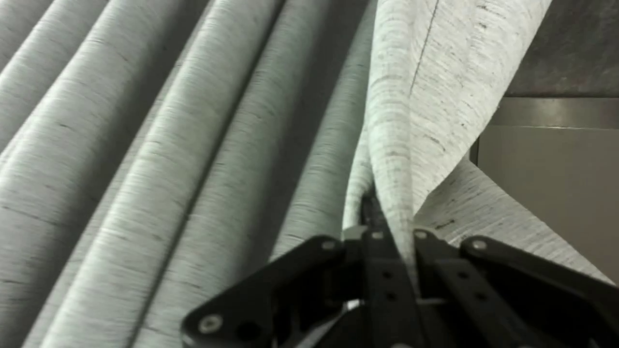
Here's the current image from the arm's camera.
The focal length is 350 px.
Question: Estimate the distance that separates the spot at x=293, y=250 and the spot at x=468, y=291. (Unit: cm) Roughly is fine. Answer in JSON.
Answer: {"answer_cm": 5}

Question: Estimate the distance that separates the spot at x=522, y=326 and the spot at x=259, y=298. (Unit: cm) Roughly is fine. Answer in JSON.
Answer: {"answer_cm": 6}

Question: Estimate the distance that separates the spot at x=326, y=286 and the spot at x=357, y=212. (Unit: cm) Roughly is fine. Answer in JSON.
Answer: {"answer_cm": 5}

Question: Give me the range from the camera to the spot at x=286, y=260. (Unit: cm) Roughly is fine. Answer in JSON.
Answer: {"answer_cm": 11}

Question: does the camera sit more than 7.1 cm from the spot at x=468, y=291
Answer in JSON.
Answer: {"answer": true}

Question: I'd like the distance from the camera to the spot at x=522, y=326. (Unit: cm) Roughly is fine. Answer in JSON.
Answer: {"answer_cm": 8}

